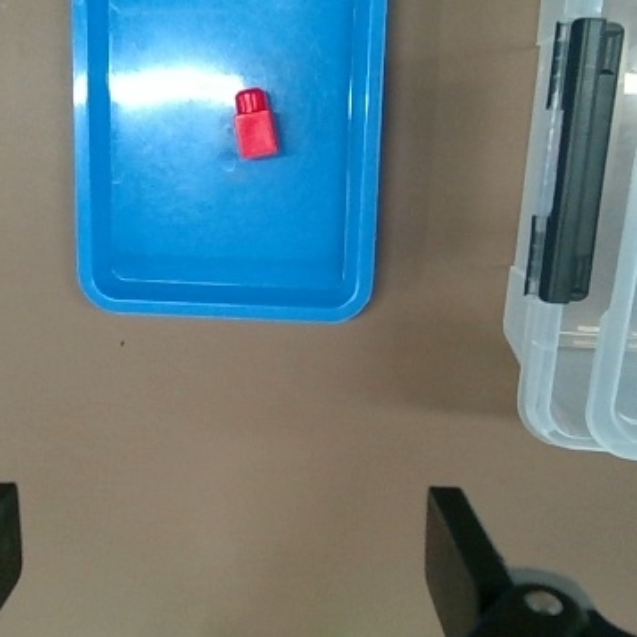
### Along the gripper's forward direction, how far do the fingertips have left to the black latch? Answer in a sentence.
Only counting the approach direction, the black latch is forward of the fingertip plane by 279 mm.

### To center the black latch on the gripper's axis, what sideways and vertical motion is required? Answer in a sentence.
The gripper is lined up with the black latch once it moves 203 mm to the right and 105 mm up.

